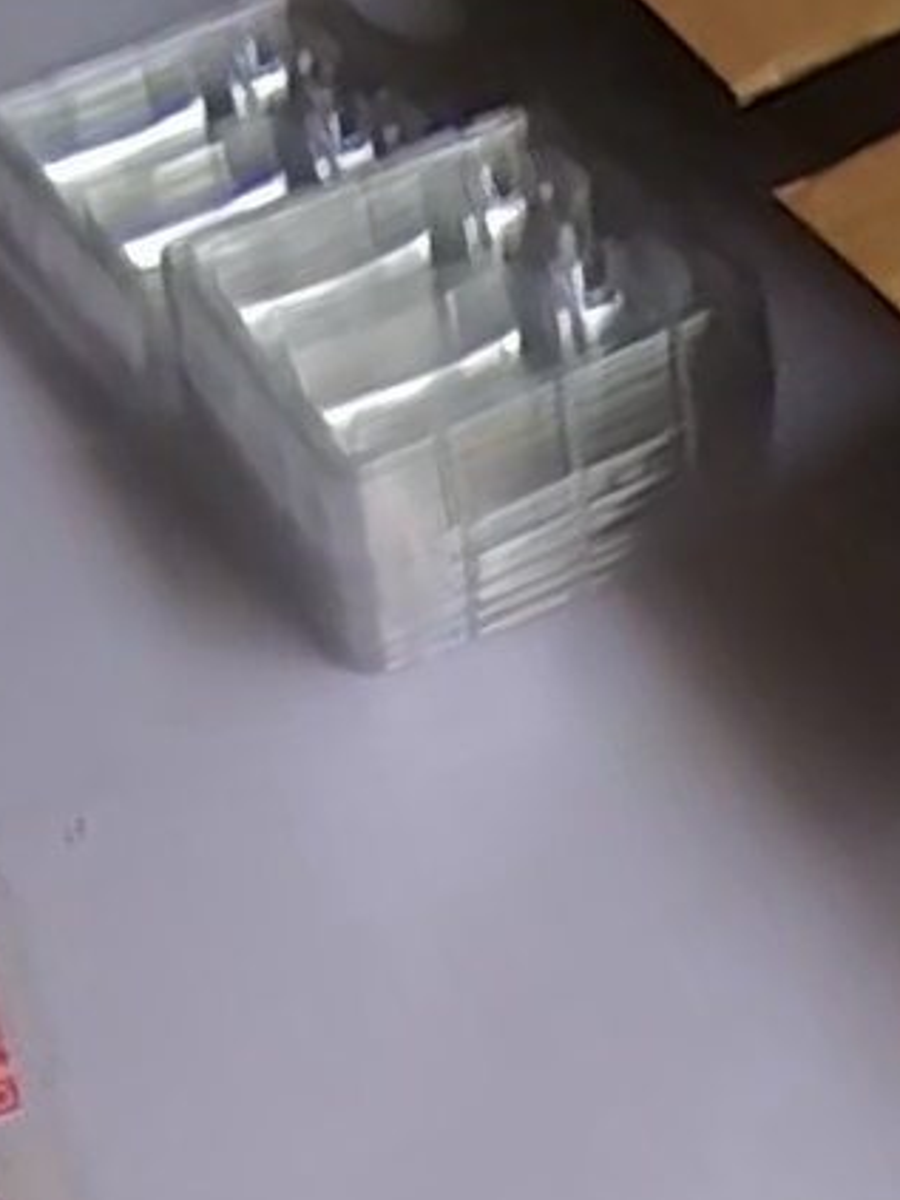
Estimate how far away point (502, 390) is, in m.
0.403
